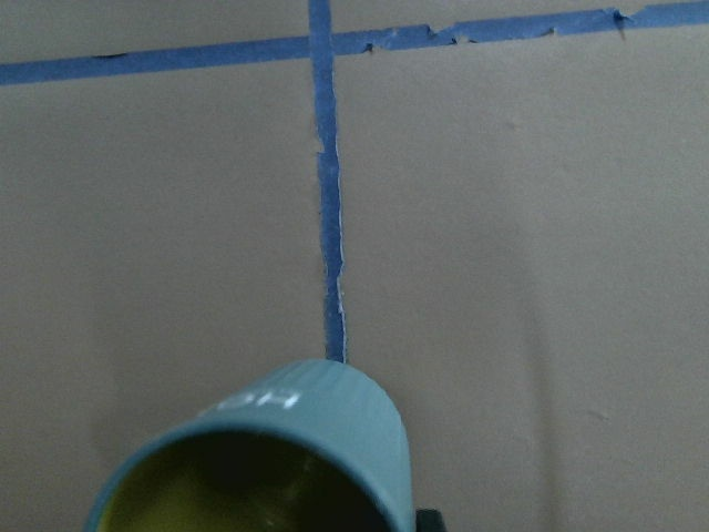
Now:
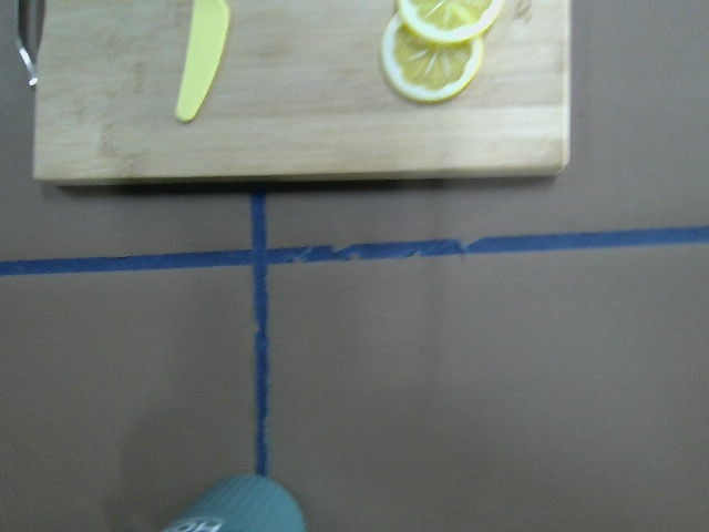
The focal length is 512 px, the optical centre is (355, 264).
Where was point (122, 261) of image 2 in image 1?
[119, 60]
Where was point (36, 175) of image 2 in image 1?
out of view
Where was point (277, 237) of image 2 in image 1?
[346, 17]
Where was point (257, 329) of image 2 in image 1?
[322, 148]
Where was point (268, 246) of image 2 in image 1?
[334, 30]
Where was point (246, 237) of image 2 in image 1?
[300, 19]
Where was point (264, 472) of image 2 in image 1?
[337, 357]
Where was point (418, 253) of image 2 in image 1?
[556, 30]
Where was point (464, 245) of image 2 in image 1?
[623, 17]
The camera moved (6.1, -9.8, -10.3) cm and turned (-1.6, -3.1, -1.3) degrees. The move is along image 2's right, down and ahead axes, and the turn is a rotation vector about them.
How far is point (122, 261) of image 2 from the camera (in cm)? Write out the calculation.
Same point in image 1: (119, 60)
Lens distortion: small
Corrected for the turn = (119, 60) rotated by (1.6, 3.1, 1.3) degrees = (154, 43)
Parallax in y = 43 − 261 = -218 px
Pixels from centre = 43 − 264 = -221 px
Depth = (focal length × move down − pixels from centre × move ahead) / parallax = (512 × (-9.8) − (-221) × (-10.3)) / (-218) = (-5017.6 − 2276.3) / (-218) = -7293.9 / (-218) = 33.5 cm
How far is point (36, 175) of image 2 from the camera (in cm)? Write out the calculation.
Same point in image 1: out of view, so can't triangulate
Estimated depth ≈ 32.4 cm
